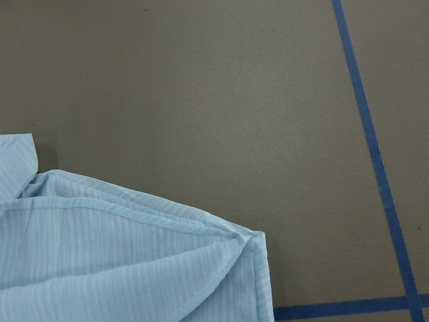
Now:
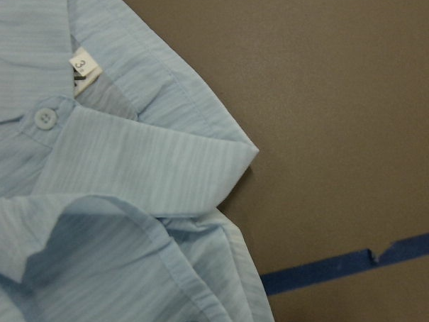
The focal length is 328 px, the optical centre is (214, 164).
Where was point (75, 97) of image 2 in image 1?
out of view
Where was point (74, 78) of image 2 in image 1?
out of view
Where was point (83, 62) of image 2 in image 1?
out of view
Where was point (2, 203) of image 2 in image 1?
out of view
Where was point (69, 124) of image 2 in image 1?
out of view
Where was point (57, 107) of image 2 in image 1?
out of view
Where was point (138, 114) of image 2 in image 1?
out of view
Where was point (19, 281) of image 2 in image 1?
out of view
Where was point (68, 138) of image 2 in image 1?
out of view
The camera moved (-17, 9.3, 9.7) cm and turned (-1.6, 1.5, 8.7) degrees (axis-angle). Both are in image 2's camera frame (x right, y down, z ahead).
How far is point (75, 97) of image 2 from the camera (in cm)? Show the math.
Match in image 1: out of view, so can't triangulate
Estimated depth: about 19.3 cm
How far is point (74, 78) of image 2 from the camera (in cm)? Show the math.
Match in image 1: out of view, so can't triangulate
Estimated depth: about 19.8 cm
